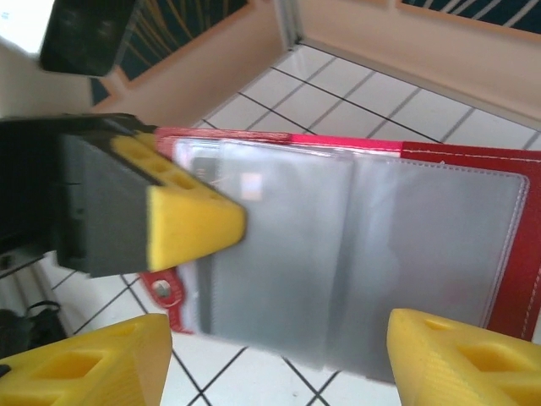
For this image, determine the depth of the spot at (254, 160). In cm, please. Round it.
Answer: 13
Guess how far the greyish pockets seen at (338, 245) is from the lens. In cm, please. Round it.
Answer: 13
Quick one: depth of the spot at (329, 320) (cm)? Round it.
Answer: 14
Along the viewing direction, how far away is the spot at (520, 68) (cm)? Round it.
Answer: 50
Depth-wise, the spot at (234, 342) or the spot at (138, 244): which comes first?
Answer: spot at (138, 244)
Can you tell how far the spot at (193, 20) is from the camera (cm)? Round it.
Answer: 65
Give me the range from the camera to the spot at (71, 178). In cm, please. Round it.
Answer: 13
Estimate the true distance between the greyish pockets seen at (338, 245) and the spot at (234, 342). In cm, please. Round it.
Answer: 7
